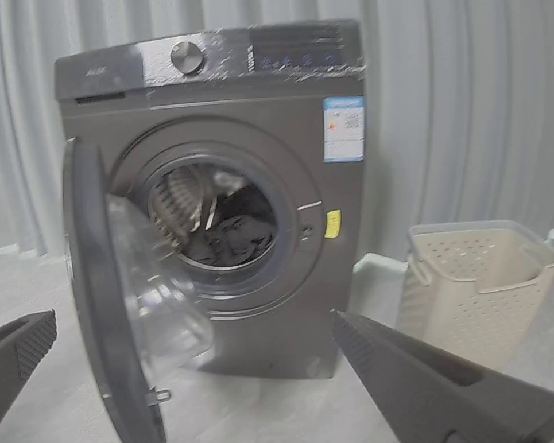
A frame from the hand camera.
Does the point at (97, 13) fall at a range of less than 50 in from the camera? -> yep
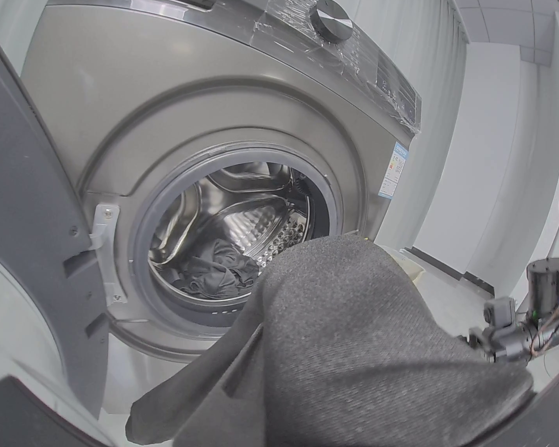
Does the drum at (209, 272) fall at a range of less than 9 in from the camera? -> nope
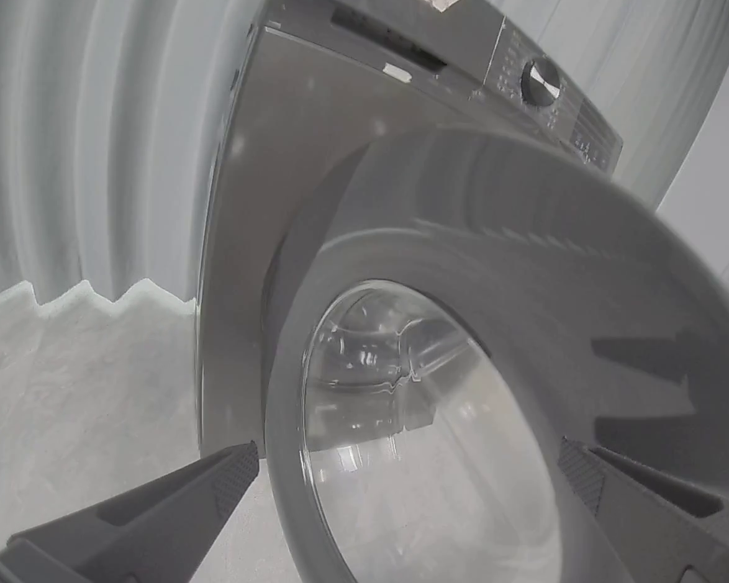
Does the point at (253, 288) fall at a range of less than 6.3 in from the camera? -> nope
